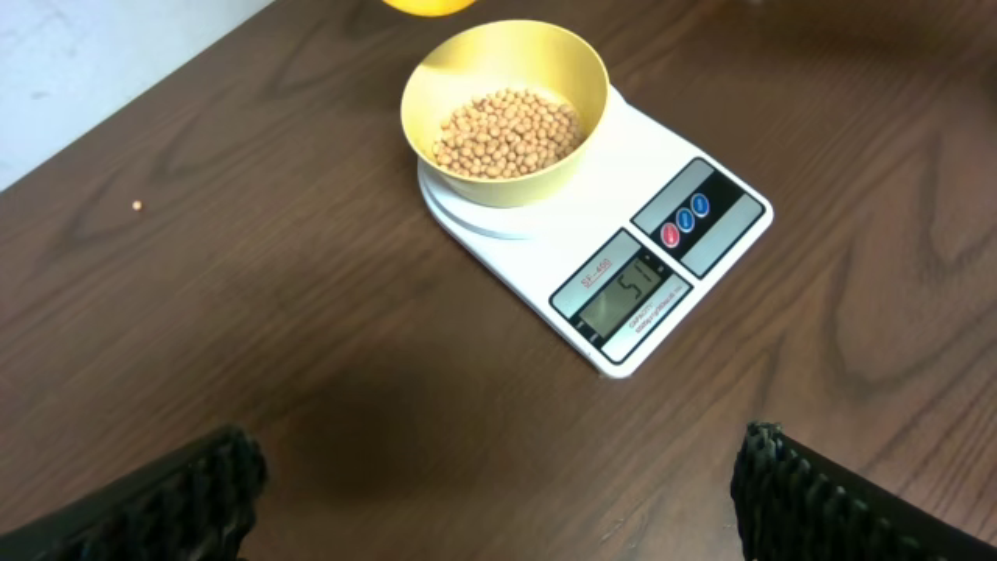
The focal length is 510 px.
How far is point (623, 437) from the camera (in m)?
0.276
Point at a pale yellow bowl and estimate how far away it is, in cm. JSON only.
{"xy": [517, 53], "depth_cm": 32.1}
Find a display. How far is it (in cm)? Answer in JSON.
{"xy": [634, 282], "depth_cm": 29.7}
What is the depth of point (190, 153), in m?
0.410
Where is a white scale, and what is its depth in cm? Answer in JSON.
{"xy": [611, 254], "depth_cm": 30.3}
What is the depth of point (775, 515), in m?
0.083
